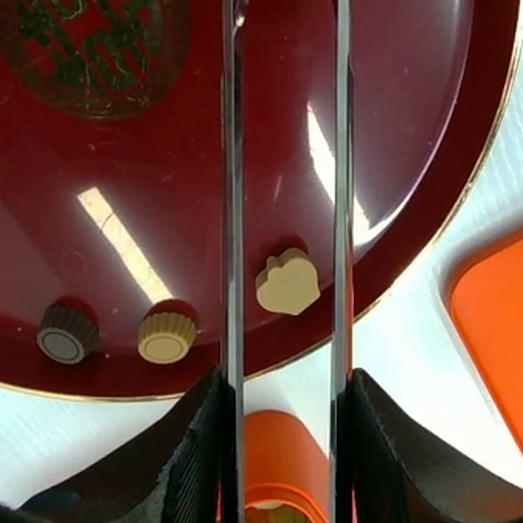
Question: If you stood in front of the camera looking at it, would the round red plate at column 13, row 154 be on your left? Answer in JSON.
Answer: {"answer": "no"}

Question: Is the left half of the image free of the part of the round red plate at column 13, row 154? Answer in JSON.
Answer: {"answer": "no"}

